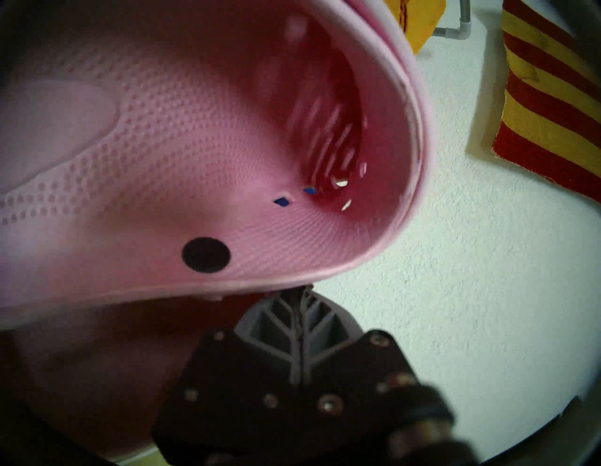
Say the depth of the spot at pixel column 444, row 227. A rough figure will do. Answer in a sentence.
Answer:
The camera sees the spot at pixel column 444, row 227 at a depth of 0.25 metres.
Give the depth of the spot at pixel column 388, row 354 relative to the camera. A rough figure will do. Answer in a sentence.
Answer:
The depth of the spot at pixel column 388, row 354 is 0.07 metres.
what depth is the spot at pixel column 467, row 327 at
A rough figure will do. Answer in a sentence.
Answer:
The depth of the spot at pixel column 467, row 327 is 0.22 metres.
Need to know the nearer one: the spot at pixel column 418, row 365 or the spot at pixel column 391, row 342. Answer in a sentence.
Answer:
Between the spot at pixel column 418, row 365 and the spot at pixel column 391, row 342, the one that comes first in depth is the spot at pixel column 391, row 342.
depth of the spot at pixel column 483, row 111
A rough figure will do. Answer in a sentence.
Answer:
The spot at pixel column 483, row 111 sits 0.25 metres from the camera.
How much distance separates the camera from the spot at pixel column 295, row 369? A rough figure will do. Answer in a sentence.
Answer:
The photo places the spot at pixel column 295, row 369 at a depth of 0.07 metres.
